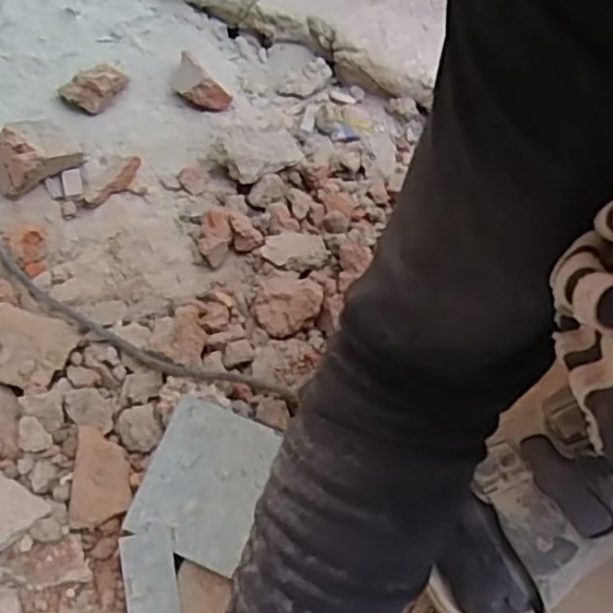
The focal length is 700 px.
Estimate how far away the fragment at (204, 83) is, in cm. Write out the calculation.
Opposite edges: (181, 53), (230, 105)
True size ≈ 7.5 cm
Size in the image = √((230 − 181)² + (105 − 53)²) = 71 px
Depth = focal length × true size ÷ size in the image = 700 × 7.5 ÷ 71 = 73.9 cm
